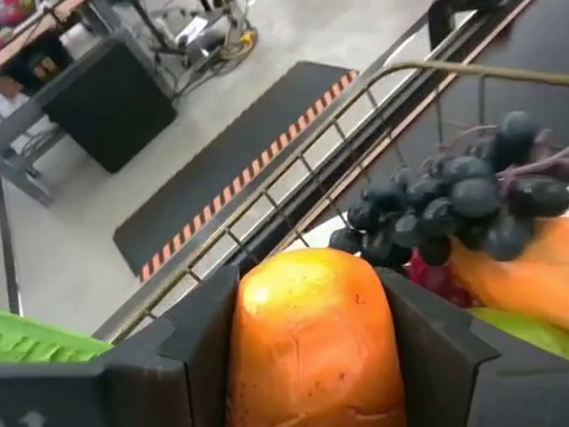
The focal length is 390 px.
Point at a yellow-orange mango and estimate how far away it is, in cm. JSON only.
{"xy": [564, 273], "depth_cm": 16.2}
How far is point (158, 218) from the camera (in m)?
1.930
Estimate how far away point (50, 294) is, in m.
1.962
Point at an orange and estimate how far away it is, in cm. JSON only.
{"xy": [312, 338], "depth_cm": 7.7}
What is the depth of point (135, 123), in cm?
242.9
